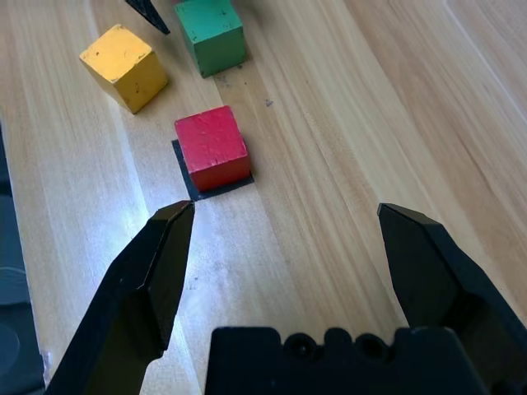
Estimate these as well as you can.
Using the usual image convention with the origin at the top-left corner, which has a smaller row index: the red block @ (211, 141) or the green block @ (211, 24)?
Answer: the green block
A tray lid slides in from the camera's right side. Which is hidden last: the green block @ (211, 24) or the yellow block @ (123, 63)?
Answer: the yellow block
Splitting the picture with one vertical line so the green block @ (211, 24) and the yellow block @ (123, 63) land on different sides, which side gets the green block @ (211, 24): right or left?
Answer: right
